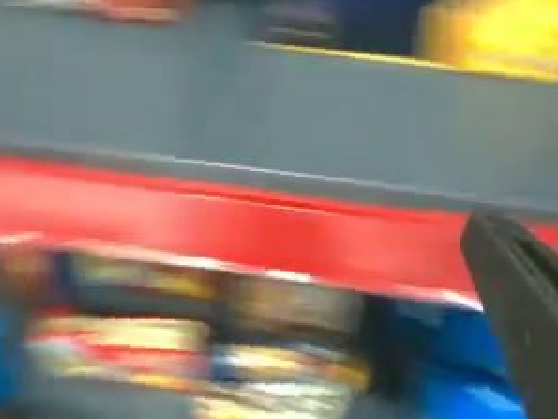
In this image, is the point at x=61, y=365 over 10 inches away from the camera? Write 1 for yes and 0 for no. 1
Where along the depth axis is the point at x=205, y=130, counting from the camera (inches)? 11.9
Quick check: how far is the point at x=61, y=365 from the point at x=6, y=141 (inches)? 14.0
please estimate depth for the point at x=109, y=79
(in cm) 32.1
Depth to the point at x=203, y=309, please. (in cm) 61.9
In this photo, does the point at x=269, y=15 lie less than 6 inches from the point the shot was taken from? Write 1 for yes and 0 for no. 0
